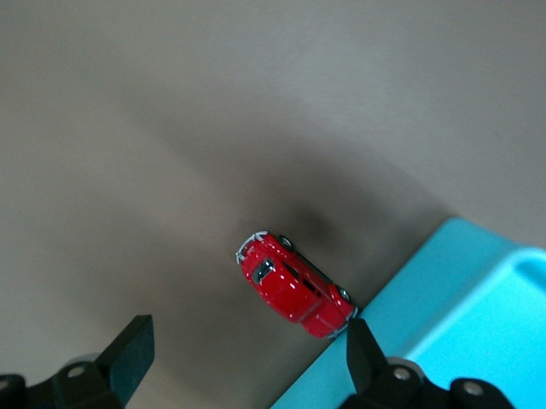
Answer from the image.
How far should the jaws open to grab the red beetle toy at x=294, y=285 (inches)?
1.9in.

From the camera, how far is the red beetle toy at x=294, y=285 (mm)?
259mm.

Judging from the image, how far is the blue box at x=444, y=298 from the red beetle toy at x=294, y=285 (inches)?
4.2in.

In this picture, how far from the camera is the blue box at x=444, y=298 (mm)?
200mm.

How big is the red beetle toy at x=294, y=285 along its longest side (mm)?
110mm.

